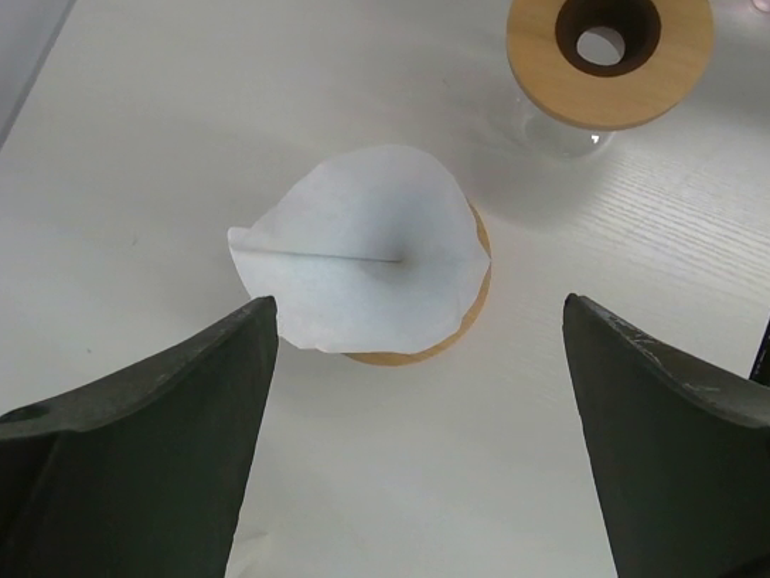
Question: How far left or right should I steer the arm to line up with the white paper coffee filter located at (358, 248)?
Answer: The left/right gap between the gripper fingers and the white paper coffee filter located at (358, 248) measures 28 millimetres left.

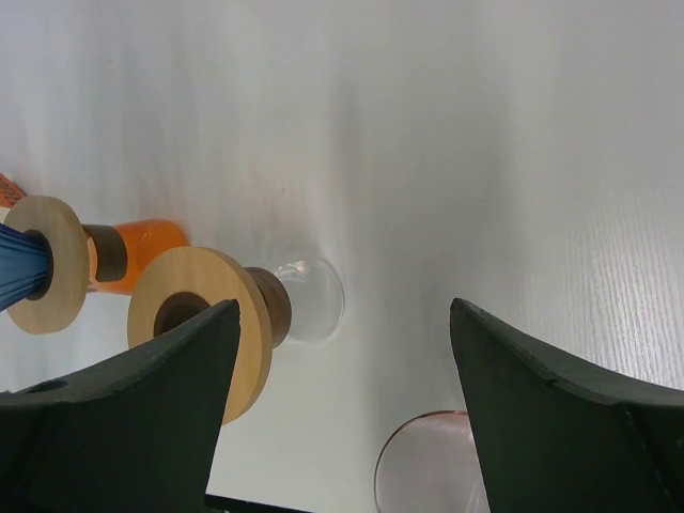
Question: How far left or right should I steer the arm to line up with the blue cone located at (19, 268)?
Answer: The left/right gap between the gripper fingers and the blue cone located at (19, 268) measures 249 millimetres left.

